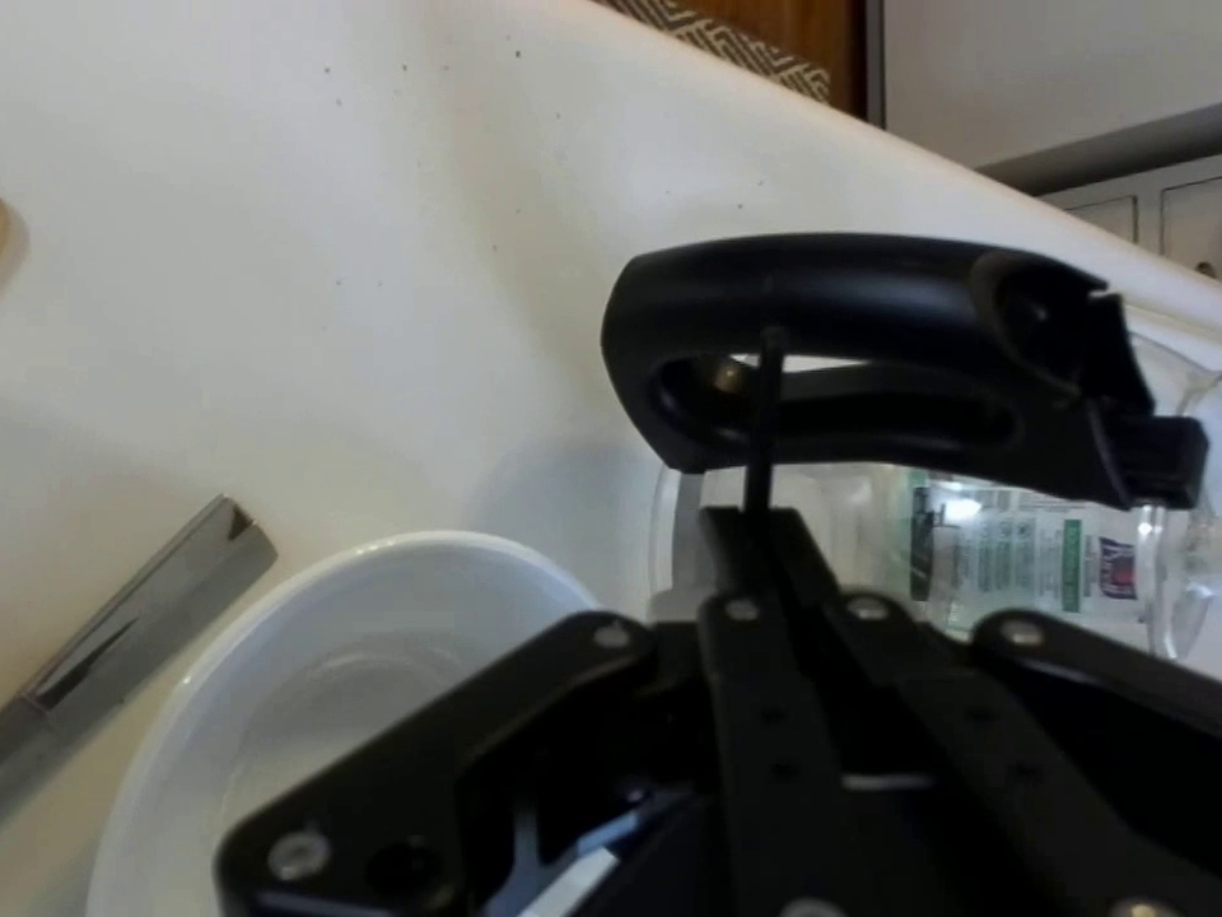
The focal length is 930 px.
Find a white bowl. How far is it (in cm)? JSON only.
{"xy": [309, 702], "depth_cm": 21.2}
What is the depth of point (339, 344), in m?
0.221
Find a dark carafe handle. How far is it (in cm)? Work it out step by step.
Pixel: (857, 301)
Edges: (600, 337), (1144, 383)
Span in the image = √((1144 - 600)² + (383 - 337)²) = 546 px
Physical span ≈ 11.9 cm
Distance from the camera = focal length · physical span / span in the image = 930 · 11.9 / 546 = 20.3 cm
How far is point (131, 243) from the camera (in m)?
0.192
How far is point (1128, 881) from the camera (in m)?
0.073
